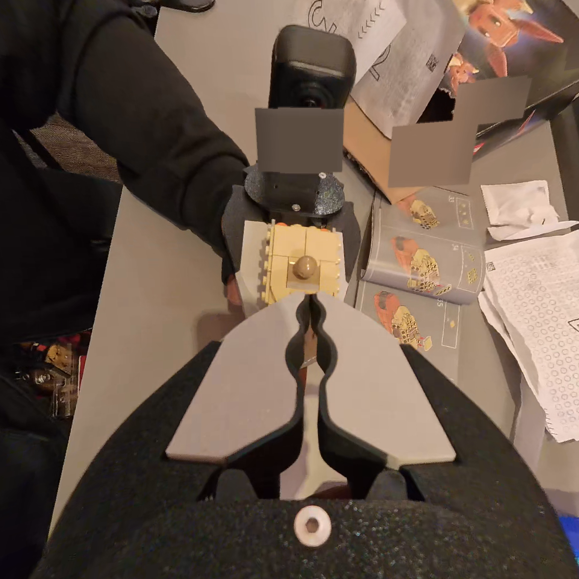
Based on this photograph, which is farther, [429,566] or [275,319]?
[275,319]

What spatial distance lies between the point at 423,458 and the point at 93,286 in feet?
1.221

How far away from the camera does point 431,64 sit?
0.319 metres

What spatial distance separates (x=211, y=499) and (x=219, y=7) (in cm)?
58.4

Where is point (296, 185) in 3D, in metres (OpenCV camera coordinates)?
(0.007, -0.073, 0.227)

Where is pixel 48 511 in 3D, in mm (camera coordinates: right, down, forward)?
(-215, 202, 271)

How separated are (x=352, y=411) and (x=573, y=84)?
53.3 centimetres

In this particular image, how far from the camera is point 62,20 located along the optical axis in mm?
287

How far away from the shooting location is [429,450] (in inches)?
2.37

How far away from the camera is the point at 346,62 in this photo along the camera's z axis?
0.552 ft

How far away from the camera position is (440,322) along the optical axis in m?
0.330

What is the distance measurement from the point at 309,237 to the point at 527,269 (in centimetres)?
33.0

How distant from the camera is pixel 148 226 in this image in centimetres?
34.3

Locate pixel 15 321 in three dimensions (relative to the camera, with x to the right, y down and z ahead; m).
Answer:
(-0.222, 0.029, 0.264)

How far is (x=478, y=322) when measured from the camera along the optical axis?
33.9 centimetres

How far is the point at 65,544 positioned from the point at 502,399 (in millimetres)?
388

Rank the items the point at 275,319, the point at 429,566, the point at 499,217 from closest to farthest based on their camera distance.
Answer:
the point at 429,566, the point at 275,319, the point at 499,217

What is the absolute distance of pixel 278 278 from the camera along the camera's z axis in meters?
0.148

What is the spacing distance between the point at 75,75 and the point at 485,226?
462 mm

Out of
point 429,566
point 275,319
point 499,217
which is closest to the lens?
point 429,566

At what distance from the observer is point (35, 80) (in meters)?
0.290
